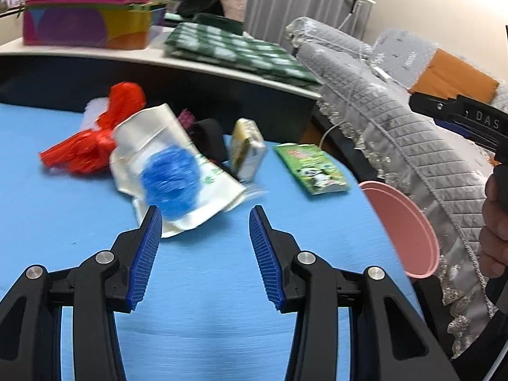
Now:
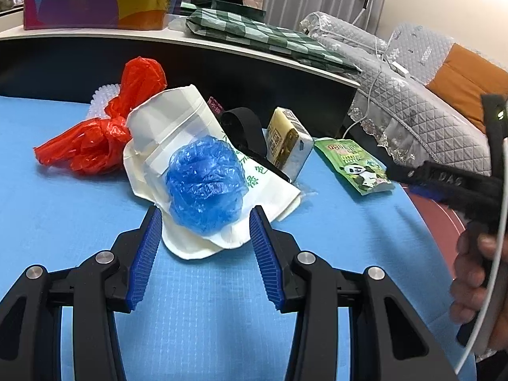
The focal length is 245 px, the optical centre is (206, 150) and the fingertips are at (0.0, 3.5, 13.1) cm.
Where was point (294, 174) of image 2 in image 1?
[250, 174]
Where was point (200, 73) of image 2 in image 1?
[177, 86]
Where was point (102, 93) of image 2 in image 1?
[93, 105]
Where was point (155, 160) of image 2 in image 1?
[134, 164]
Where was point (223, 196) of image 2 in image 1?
[182, 191]
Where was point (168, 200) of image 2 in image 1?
[143, 193]
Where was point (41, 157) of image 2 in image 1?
[45, 160]
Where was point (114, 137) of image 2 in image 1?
[103, 145]
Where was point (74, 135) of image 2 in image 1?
[72, 143]
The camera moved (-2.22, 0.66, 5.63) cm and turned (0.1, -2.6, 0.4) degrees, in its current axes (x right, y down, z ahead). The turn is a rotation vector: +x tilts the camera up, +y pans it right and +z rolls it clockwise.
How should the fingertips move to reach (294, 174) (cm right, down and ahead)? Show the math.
Match in image 1: (250, 174)
Lens distortion: too large to triangulate
Estimated depth ≈ 23.8 cm
Right of the camera ≈ 9.0 cm
Down from the camera ≈ 2.4 cm
Offset = (right, down, depth) − fingertips = (9.0, 2.4, 23.8) − (0.0, 3.5, 13.1) = (9.0, -1.1, 10.7) cm
Is that point where the fingertips would close? no
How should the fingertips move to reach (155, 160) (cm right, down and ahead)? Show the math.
Match in image 1: (134, 164)
Lens distortion: small
Without the rotation = (134, 164) rotated by (-0.1, 2.6, -0.4) degrees = (146, 165)
Disparity in x = 146 − 155 = -9 px, too small to triangulate
Estimated depth ≈ 18.4 cm
Right of the camera = (x − centre x) × depth ÷ focal length = (155 − 206) × 18.4 ÷ 245 = -3.8 cm
Down from the camera = (y − centre y) × depth ÷ focal length = (160 − 150) × 18.4 ÷ 245 = 0.8 cm
Offset = (right, down, depth) − fingertips = (-3.8, 0.8, 18.4) − (0.0, 3.5, 13.1) = (-3.8, -2.7, 5.3) cm
Is that point where the fingertips would close? no
